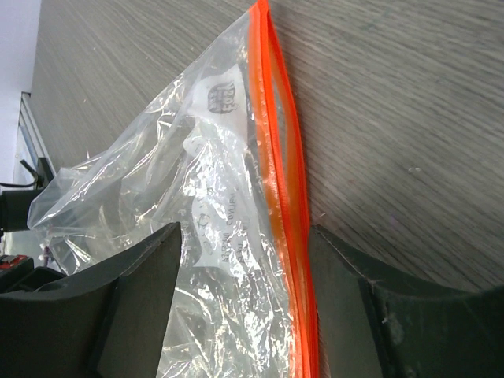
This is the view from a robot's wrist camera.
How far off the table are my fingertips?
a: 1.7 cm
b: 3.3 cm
b
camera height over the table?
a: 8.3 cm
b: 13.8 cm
b
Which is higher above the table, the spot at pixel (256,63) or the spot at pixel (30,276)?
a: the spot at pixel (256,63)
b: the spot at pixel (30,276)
b
